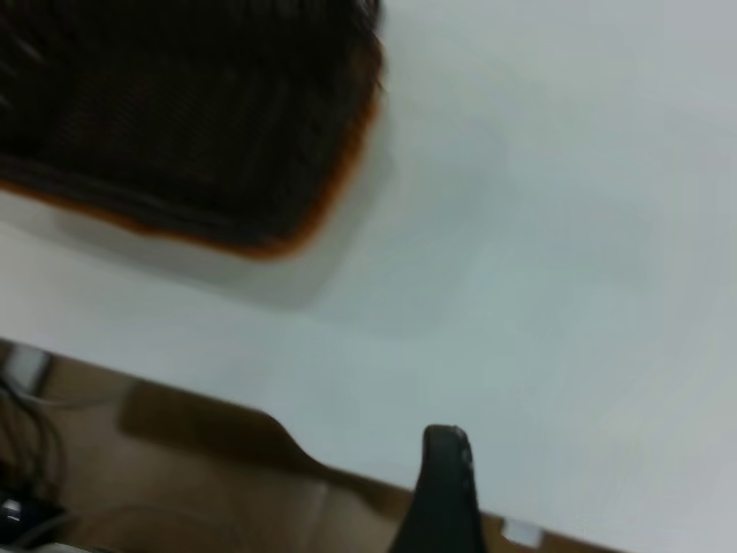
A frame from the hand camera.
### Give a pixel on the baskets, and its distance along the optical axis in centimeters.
column 185, row 114, 57 centimeters

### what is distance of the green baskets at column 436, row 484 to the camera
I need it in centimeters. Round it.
Not in view

